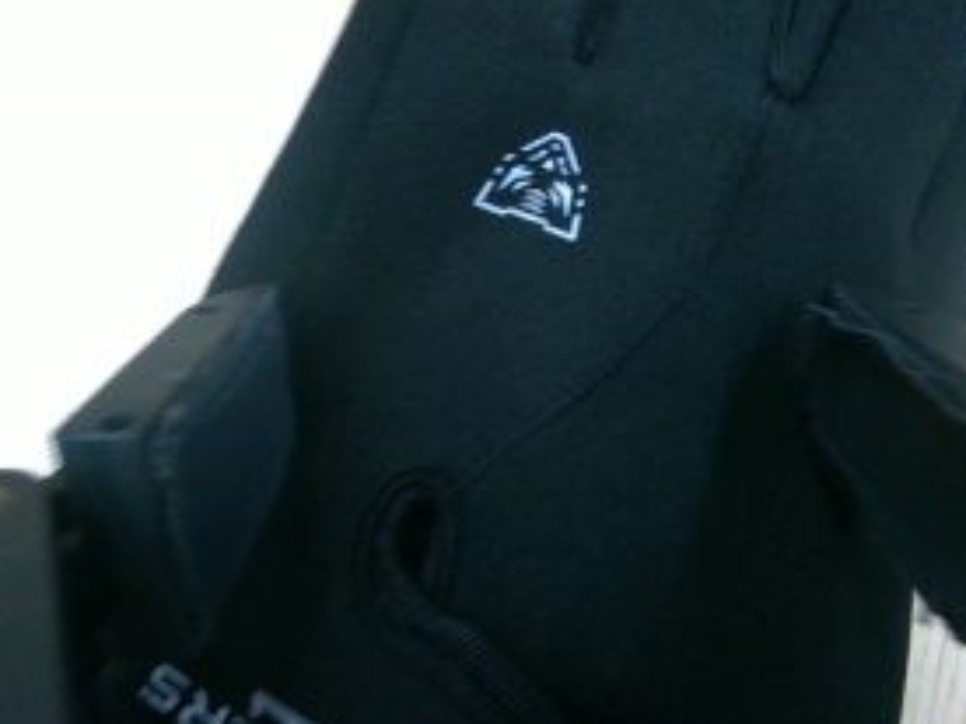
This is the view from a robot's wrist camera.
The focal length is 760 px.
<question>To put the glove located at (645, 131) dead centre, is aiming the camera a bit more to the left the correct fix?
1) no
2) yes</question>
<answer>1</answer>
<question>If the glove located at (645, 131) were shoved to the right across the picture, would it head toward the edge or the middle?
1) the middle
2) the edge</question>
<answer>2</answer>
